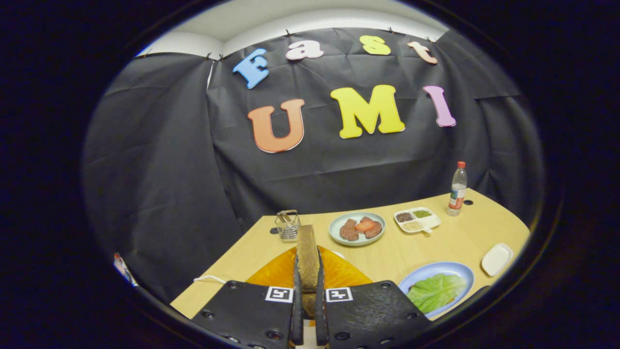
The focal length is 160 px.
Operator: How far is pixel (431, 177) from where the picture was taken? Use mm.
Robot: 728
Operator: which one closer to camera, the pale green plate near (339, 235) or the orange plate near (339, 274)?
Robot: orange plate
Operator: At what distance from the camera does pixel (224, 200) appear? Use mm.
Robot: 771
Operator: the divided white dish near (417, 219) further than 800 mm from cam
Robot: no
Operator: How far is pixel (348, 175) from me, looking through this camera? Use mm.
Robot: 791
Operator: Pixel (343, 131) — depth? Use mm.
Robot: 751
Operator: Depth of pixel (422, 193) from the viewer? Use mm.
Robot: 758
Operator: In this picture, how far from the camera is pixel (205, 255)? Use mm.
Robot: 554
